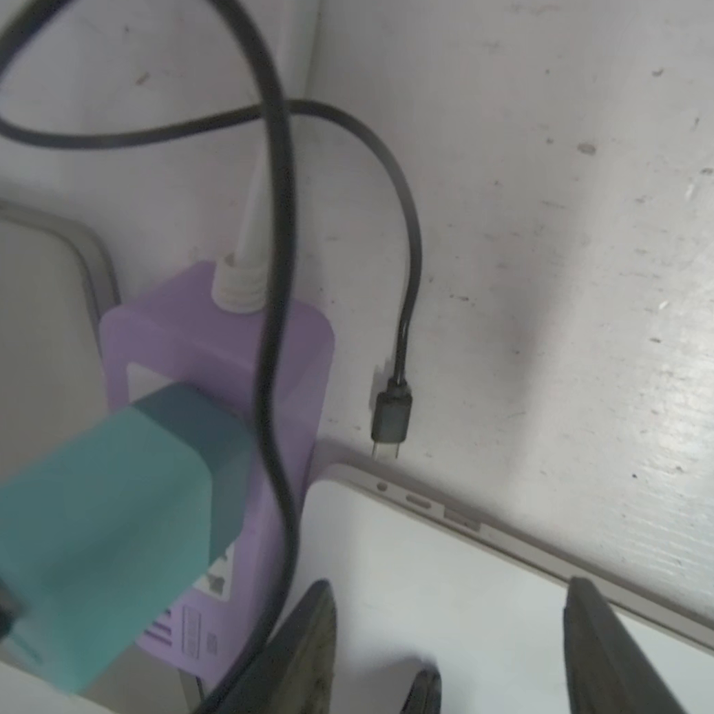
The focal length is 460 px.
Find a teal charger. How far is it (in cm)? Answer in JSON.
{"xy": [102, 531], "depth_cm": 8.5}
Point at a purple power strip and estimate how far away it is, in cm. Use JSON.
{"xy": [171, 339], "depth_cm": 10.7}
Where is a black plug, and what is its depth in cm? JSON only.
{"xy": [391, 419], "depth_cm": 13.0}
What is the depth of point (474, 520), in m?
0.145
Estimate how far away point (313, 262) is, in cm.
12.2
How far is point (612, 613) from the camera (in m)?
0.074
